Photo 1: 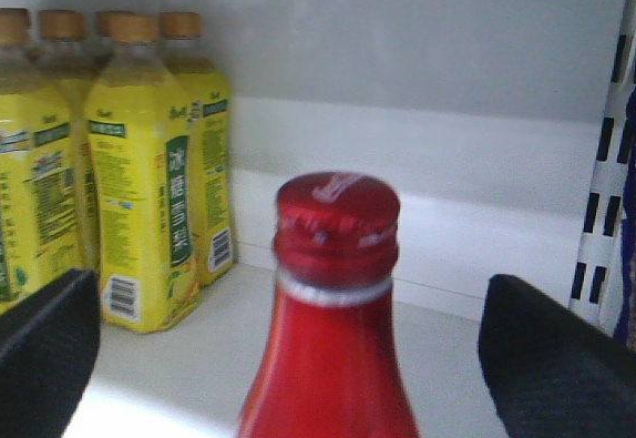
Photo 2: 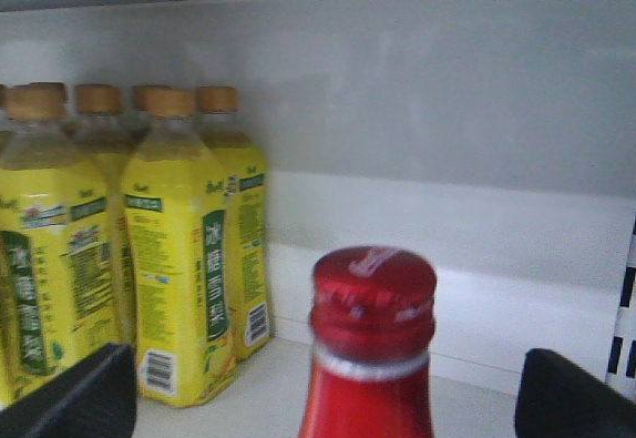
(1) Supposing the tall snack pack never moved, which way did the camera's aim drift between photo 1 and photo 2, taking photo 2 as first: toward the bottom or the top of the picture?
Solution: the bottom
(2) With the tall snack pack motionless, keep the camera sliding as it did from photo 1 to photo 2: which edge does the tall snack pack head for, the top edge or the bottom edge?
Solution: the bottom edge
